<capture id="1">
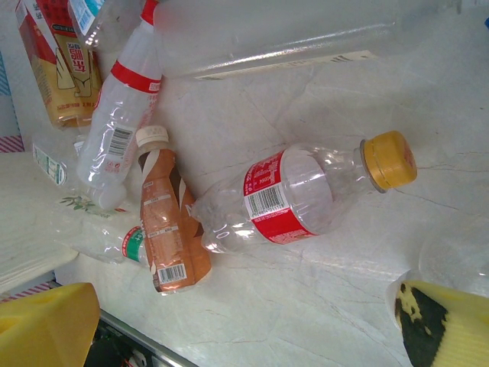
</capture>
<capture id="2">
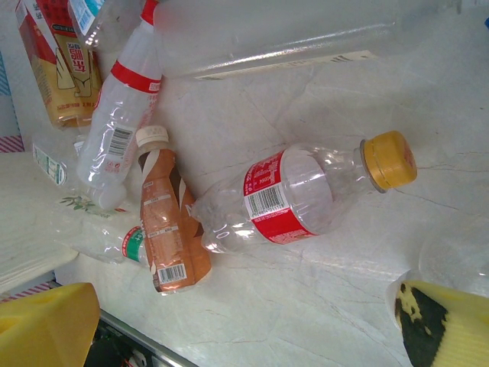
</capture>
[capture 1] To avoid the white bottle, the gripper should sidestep right.
